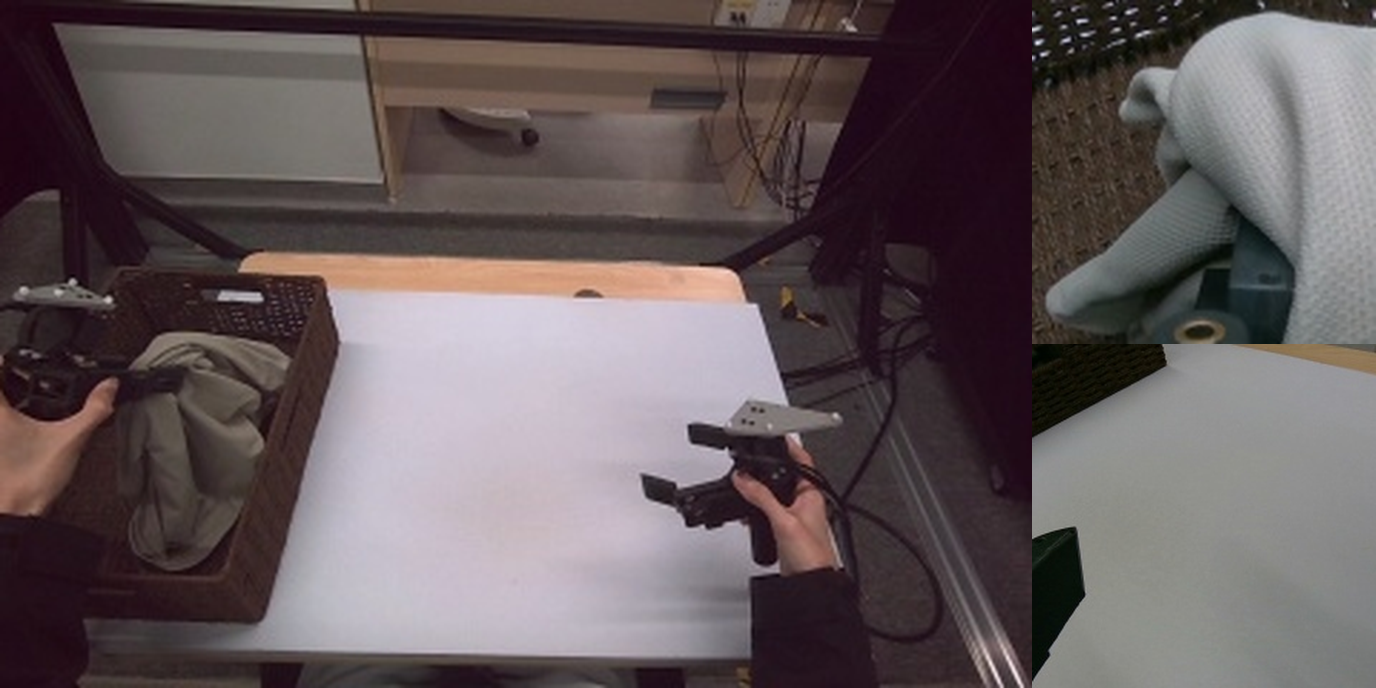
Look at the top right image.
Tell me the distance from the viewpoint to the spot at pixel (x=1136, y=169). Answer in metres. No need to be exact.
0.32 metres
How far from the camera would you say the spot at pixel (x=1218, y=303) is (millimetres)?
84 millimetres
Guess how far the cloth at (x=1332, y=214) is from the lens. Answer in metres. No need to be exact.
0.08 metres
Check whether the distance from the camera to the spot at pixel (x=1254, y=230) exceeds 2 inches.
yes
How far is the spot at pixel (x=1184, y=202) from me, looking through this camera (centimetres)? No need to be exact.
11 centimetres
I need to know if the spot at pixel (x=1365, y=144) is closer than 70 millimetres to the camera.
no
